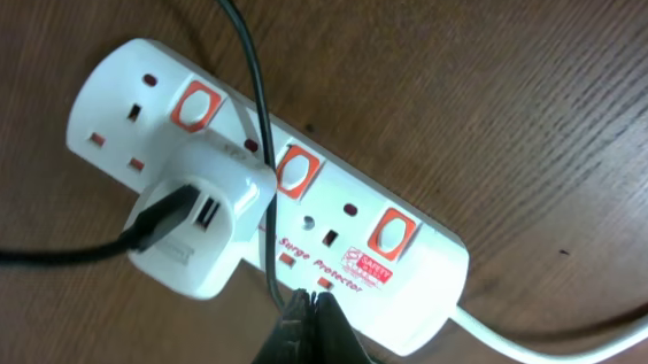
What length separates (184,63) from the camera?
0.171 metres

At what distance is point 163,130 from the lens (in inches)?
6.74

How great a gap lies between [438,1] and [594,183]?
0.117 metres

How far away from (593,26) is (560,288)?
132 mm

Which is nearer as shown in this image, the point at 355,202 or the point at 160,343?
the point at 355,202

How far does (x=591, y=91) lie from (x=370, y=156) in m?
0.107

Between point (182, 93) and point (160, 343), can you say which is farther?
point (160, 343)

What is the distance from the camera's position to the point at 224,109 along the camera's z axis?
0.557 ft

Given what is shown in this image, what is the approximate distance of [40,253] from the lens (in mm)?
231

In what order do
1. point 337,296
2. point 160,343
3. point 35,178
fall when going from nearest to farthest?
point 337,296 → point 35,178 → point 160,343

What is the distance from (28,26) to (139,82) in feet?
0.285

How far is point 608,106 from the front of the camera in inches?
6.90

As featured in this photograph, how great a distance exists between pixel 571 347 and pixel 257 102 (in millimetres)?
215

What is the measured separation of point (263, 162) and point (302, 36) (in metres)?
0.069

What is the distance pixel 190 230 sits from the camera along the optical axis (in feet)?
0.485

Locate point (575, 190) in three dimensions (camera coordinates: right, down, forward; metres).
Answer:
(0.125, 0.004, 0.188)

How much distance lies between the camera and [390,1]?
173mm

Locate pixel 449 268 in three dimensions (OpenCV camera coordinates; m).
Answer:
(0.060, 0.041, 0.180)

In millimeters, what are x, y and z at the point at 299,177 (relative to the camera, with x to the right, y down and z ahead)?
(-12, -2, 174)

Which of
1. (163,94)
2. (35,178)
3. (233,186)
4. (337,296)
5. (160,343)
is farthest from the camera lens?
(160,343)

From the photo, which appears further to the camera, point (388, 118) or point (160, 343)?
point (160, 343)

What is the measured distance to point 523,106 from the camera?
0.587 ft

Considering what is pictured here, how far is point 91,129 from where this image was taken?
175 mm
